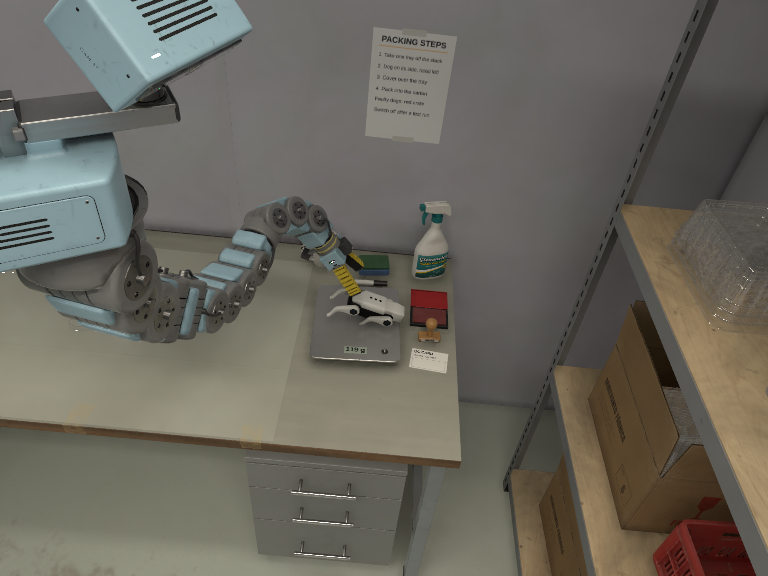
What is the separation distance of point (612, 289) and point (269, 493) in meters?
1.277

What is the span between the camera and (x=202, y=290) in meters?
1.030

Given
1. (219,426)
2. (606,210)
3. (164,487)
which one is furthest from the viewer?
(164,487)

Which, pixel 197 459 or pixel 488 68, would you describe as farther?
pixel 197 459

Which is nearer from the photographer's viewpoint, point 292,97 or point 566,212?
point 292,97

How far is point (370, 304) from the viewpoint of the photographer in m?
1.598

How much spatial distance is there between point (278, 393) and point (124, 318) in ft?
2.365

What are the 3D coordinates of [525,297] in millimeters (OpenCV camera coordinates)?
(489, 33, 2040)

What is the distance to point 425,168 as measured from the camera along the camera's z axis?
5.668 feet

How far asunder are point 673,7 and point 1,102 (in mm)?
1425

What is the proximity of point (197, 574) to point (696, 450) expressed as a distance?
4.945 ft

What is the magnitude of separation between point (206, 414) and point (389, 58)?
1.001 m

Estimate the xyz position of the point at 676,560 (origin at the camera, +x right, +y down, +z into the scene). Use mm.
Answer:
(649, 605, 1311)

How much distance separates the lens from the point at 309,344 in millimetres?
1605

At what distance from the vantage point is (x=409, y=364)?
5.182 feet

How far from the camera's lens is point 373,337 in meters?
1.607

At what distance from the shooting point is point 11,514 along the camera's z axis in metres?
1.949

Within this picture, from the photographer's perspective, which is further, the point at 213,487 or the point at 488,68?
the point at 213,487

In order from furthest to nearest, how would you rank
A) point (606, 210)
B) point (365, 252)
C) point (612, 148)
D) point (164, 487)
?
1. point (164, 487)
2. point (365, 252)
3. point (606, 210)
4. point (612, 148)

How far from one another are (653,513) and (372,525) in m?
0.768

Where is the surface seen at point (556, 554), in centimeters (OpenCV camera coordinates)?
(52.8, 81.6, 181.0)

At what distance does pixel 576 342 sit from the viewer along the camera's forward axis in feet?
7.130

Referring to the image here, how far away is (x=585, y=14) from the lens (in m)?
1.426
